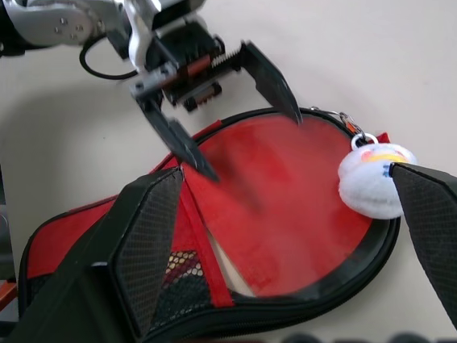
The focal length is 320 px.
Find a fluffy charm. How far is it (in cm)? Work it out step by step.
Location: (366, 187)
Edges: (364, 214), (383, 144)
Size in the image = √((383 − 364)² + (214 − 144)²) = 73 px
True size ≈ 5.2 cm
Depth = focal length × true size / size in the image = 320 × 5.2 / 73 = 22.8 cm
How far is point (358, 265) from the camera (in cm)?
21.7
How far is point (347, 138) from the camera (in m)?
0.28
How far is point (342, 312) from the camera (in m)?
0.21
